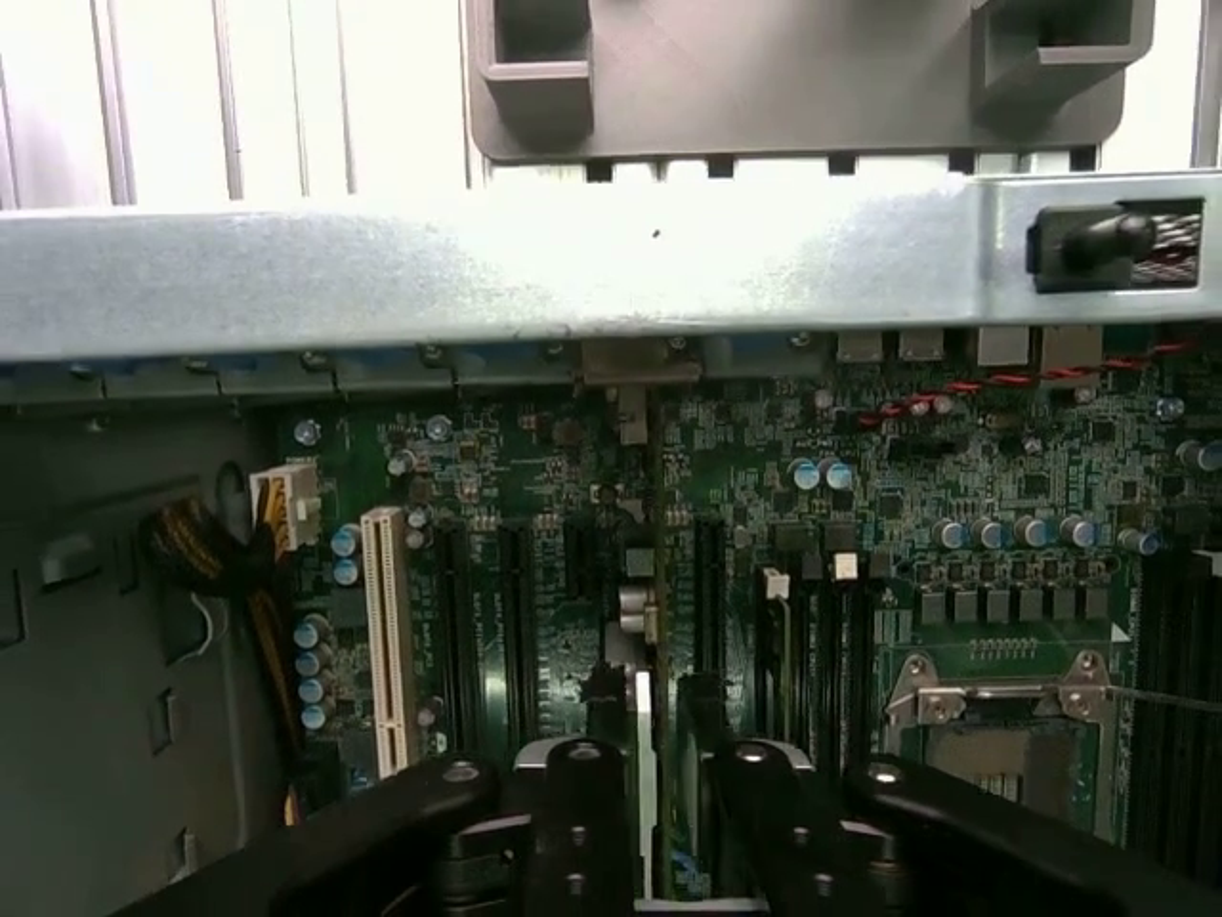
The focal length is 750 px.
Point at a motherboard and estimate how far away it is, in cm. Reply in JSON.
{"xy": [854, 558], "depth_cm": 22.2}
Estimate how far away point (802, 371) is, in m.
0.129
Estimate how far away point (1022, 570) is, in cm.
23.9
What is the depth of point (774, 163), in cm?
24.8
